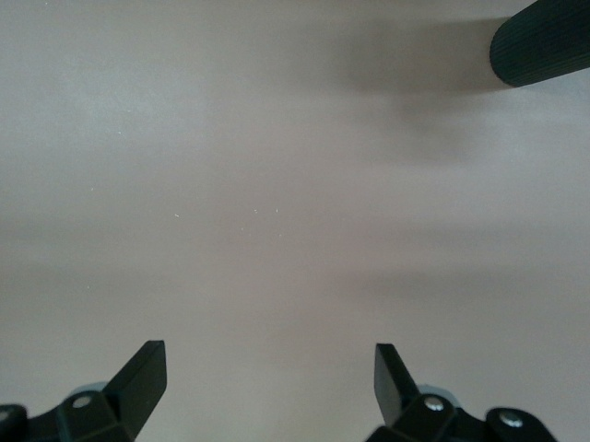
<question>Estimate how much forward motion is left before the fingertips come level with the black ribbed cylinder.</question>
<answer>Looks like 24.9 centimetres.</answer>
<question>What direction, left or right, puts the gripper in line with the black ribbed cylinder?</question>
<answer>Right!</answer>
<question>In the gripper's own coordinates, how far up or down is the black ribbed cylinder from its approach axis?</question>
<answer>Move 22.7 centimetres up.</answer>
